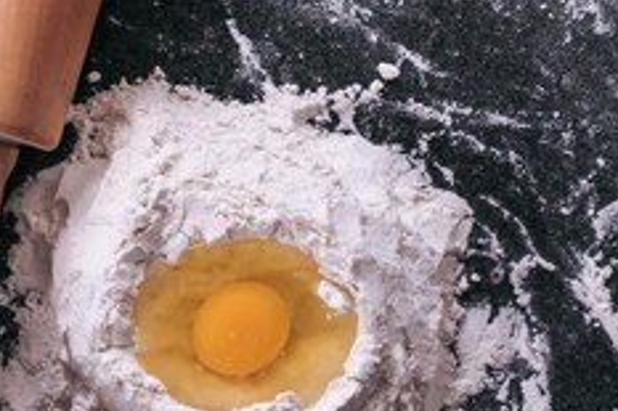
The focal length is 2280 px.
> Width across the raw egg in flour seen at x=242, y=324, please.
Approximately 3.1 in.
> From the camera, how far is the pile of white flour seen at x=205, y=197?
Approximately 31.7 in.
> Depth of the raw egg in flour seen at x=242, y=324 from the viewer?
About 31.9 in from the camera.
